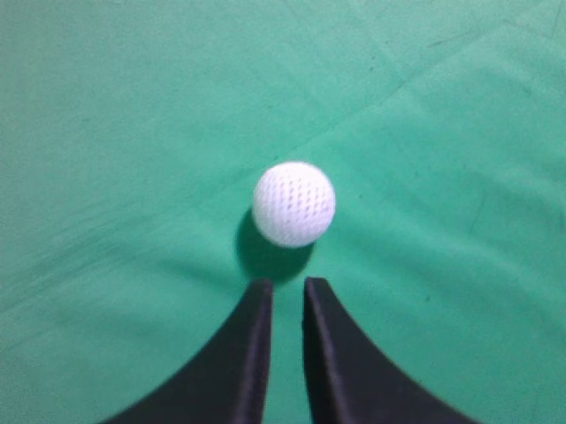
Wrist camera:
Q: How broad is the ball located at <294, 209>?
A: It measures about 4 centimetres.
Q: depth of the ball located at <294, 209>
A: It's about 20 centimetres away.
